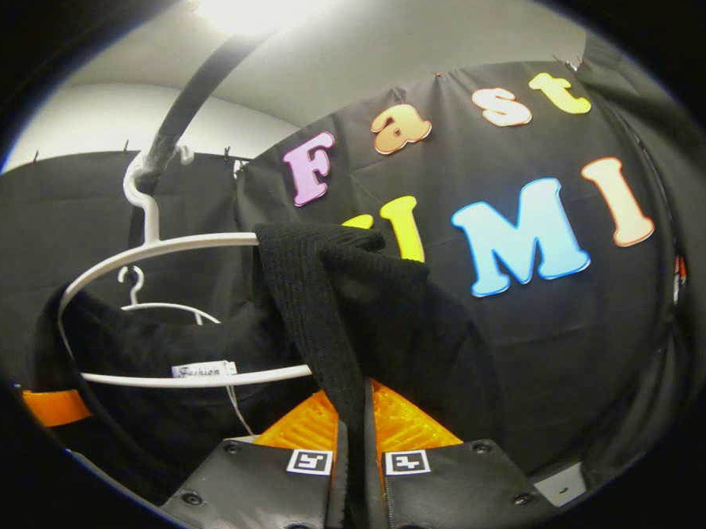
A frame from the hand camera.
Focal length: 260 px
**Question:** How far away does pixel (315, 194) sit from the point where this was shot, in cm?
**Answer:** ~96.0 centimetres

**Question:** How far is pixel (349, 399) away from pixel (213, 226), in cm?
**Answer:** ~129.6 centimetres

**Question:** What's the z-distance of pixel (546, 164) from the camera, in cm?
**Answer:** ~52.9 centimetres

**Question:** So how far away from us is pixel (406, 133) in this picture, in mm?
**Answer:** ~787 millimetres

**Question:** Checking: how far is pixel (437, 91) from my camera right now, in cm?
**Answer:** ~72.1 centimetres

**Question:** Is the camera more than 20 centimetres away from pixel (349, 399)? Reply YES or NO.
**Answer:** NO

